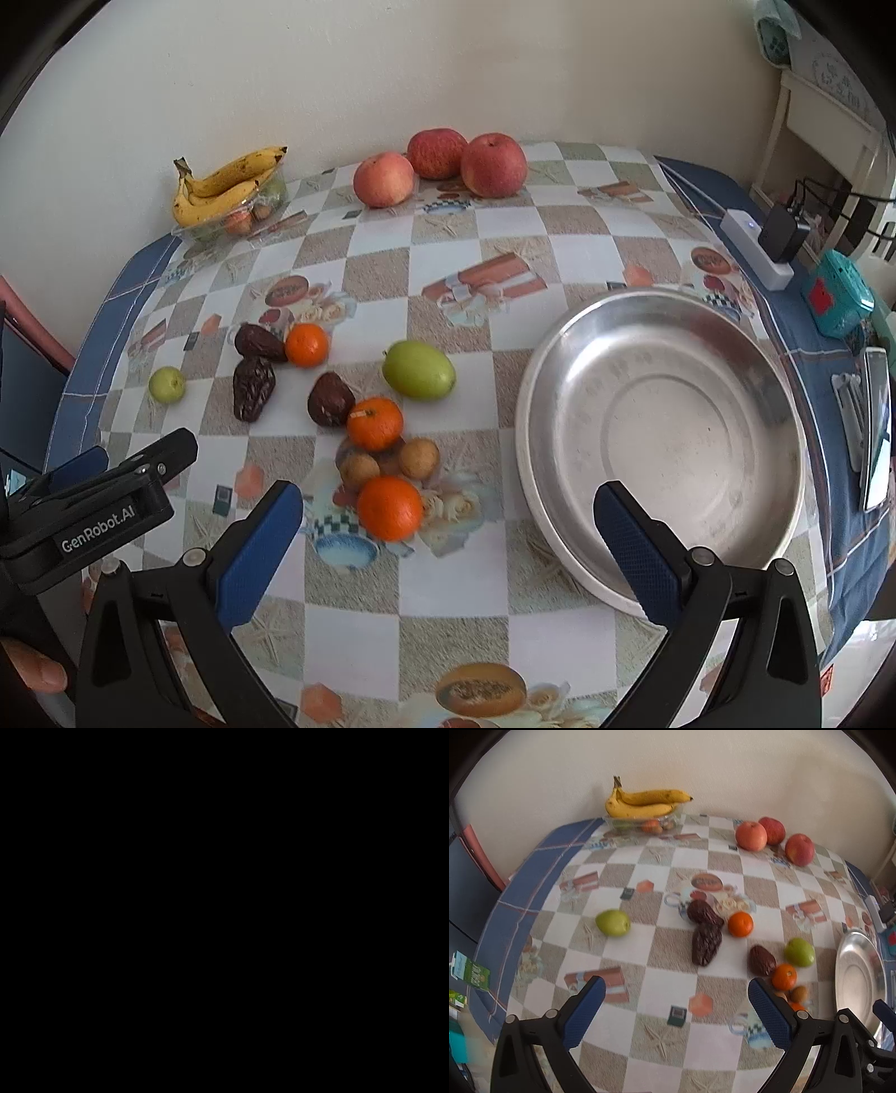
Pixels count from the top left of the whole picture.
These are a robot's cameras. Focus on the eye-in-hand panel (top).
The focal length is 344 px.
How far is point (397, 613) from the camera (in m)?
0.17
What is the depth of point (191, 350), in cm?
29.4
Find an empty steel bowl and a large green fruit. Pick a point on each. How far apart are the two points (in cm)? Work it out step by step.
Empty steel bowl: pixel (661, 431), depth ≈ 20.1 cm
Large green fruit: pixel (419, 370), depth ≈ 20.9 cm
Difference in the image plane ≈ 16.9 cm
Depth difference = 20.9 - 20.1 = 0.8 cm
Total distance = √(difference in the image plane² + depth difference²) = √(16.9² + 0.8²) = 16.9 cm
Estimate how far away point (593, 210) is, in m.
0.30
